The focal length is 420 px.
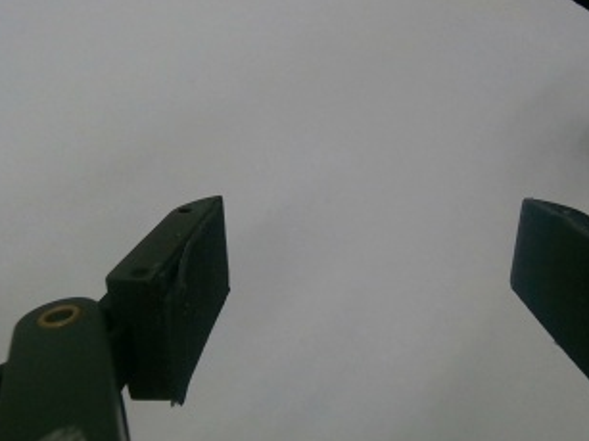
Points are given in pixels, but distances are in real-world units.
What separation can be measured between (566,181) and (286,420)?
0.824 ft

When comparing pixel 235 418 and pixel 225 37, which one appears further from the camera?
pixel 225 37

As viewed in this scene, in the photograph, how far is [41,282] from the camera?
0.651 feet

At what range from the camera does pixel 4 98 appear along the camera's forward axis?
9.75 inches

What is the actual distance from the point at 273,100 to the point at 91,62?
0.12 meters

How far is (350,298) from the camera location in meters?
0.21

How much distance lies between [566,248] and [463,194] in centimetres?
19.0

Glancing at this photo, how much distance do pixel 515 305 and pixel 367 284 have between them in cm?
8.7

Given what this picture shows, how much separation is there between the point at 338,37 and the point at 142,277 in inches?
11.84

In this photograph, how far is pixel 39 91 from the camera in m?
0.25

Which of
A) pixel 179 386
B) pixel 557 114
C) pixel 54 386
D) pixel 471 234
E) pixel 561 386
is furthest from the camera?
pixel 557 114

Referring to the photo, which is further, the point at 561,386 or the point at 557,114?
the point at 557,114

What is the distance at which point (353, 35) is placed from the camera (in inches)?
12.87

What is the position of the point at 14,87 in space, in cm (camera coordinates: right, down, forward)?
(-16.1, -7.7, 25.2)

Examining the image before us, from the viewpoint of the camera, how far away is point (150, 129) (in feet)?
0.82

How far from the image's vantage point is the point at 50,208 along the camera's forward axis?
0.22 m

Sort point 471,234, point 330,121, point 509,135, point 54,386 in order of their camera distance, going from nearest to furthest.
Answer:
point 54,386
point 471,234
point 330,121
point 509,135

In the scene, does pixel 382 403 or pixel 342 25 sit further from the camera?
pixel 342 25

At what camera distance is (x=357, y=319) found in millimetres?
209

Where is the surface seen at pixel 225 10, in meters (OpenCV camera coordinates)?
(-0.051, -0.158, 0.317)

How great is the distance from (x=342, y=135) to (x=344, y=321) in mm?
124

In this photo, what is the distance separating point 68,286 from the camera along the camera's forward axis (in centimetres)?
19.9

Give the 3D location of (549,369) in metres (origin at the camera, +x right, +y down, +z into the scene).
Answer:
(0.135, 0.079, 0.209)
